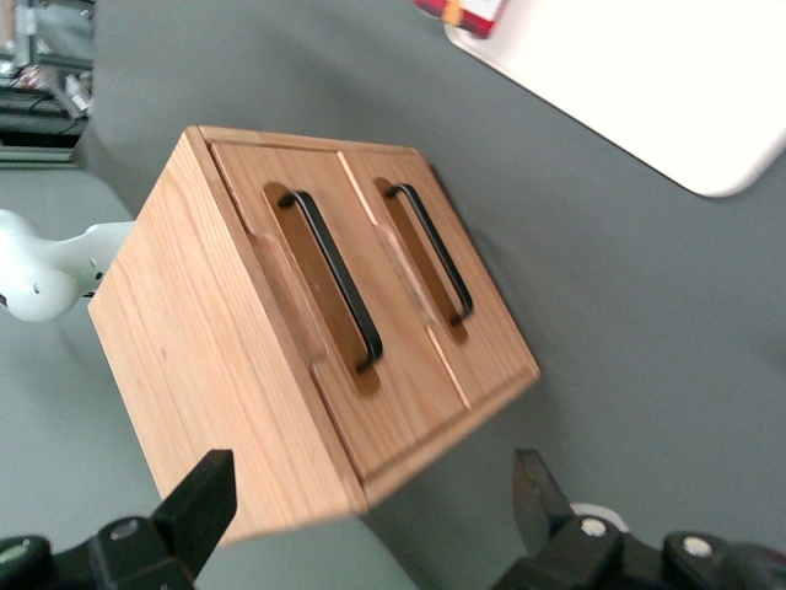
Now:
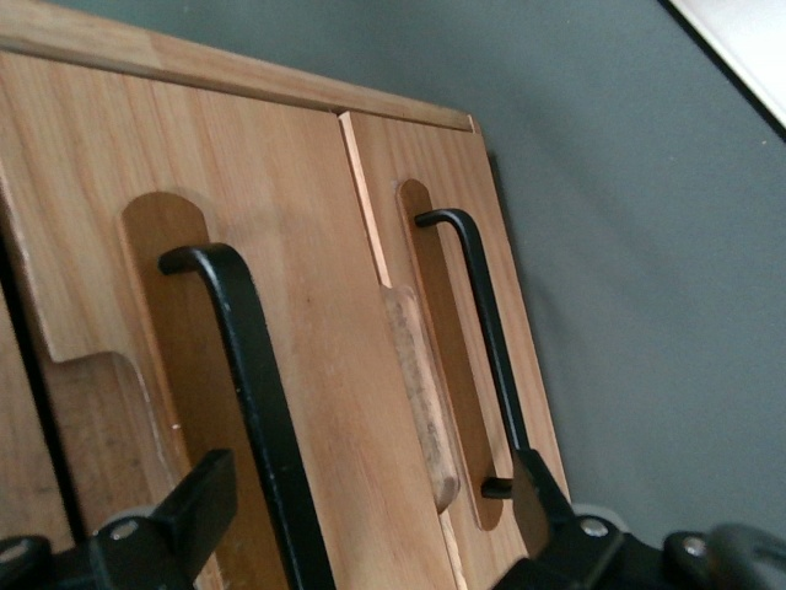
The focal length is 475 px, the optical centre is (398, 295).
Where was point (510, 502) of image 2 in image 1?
[475, 337]
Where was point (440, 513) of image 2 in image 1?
[426, 329]
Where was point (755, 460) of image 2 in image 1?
[617, 285]
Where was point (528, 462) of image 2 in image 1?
on the gripper
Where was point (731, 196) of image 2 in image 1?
[551, 144]
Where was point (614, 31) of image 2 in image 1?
[470, 82]
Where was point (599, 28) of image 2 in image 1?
[463, 83]
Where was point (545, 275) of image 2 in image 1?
[479, 223]
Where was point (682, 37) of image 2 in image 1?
[501, 75]
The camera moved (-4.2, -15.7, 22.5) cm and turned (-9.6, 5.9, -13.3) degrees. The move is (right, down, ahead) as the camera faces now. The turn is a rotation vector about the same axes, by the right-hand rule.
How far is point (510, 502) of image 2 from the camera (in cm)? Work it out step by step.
In image 1: (475, 337)
Lens distortion: small
Corrected for the turn = (475, 337) rotated by (9.6, -5.9, 13.3) degrees = (423, 269)
Parallax in y = 269 − 502 = -233 px
Pixels from centre = 269 − 295 = -26 px
Depth = (focal length × move down − pixels from centre × move ahead) ÷ parallax = (475 × (-15.7) − (-26) × 22.5) ÷ (-233) = (-7457.5 − (-585)) ÷ (-233) = -6872.5 ÷ (-233) = 29.5 cm
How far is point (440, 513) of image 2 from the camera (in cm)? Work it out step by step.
In image 1: (426, 329)
Lens distortion: small
Corrected for the turn = (426, 329) rotated by (9.6, -5.9, 13.3) degrees = (378, 250)
Parallax in y = 250 − 513 = -263 px
Pixels from centre = 250 − 295 = -45 px
Depth = (focal length × move down − pixels from centre × move ahead) ÷ parallax = (475 × (-15.7) − (-45) × 22.5) ÷ (-263) = (-7457.5 − (-1012.5)) ÷ (-263) = -6445 ÷ (-263) = 24.5 cm
